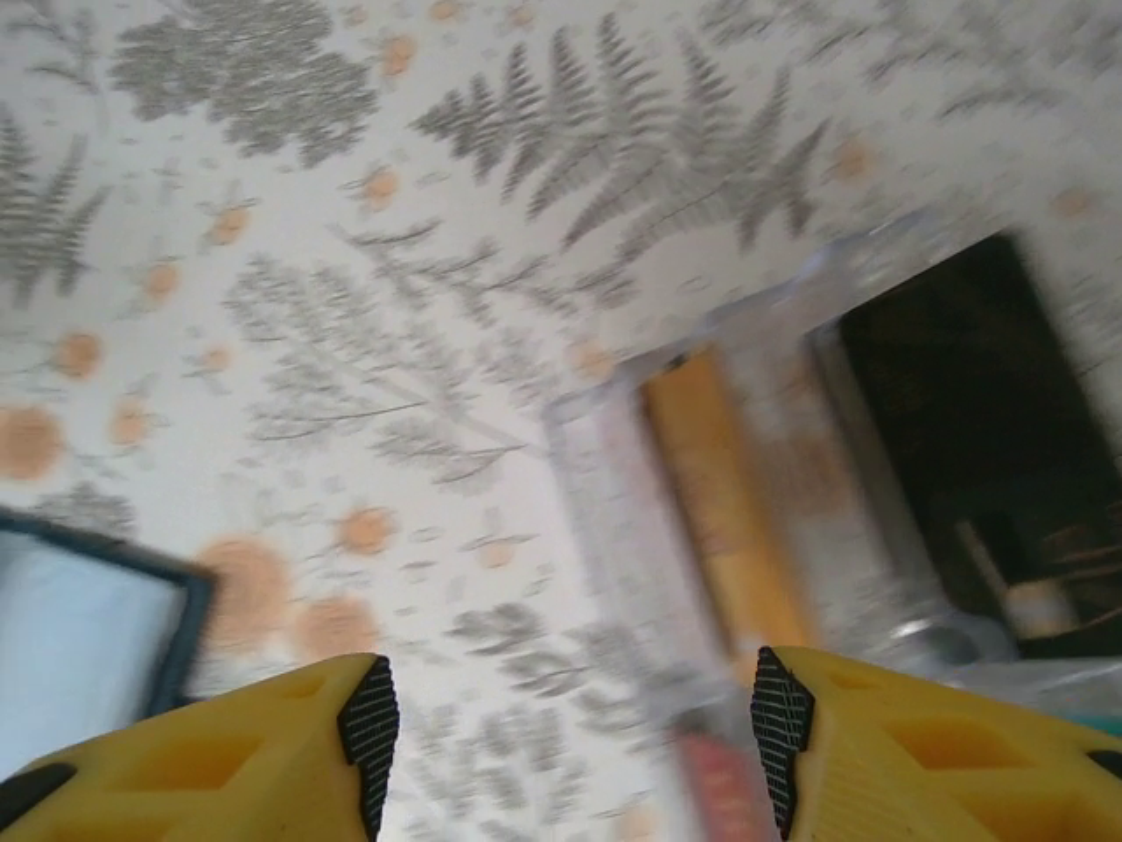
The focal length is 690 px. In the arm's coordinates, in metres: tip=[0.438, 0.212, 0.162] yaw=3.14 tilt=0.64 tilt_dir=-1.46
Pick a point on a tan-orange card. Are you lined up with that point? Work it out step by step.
Tan-orange card: pixel (721, 511)
Where the gripper would land if lowered vertically: (606, 607)
Gap right in the image ≈ 0.032 m
Gap up in the image ≈ 0.028 m
Image right, in the arm's axes = (cos(yaw), sin(yaw)) = (cos(3.14), sin(3.14)) = (-1.000, 0.002)
Image up, in the arm's axes = (-sin(yaw), cos(yaw)) = (-0.002, -1.000)
Move = gap right × image right + gap up × image up = 0.032 × (-1.000, 0.002) + 0.028 × (-0.002, -1.000) = (-0.032, -0.028) m
Target = tip + move = (0.438, 0.212) + (-0.032, -0.028) = (0.406, 0.184) m
Distance to move = √((-0.032)² + (-0.028)²) = 0.043 m
Lined up (within 0.02 m)? 0.043 ≥ 0.02, so no
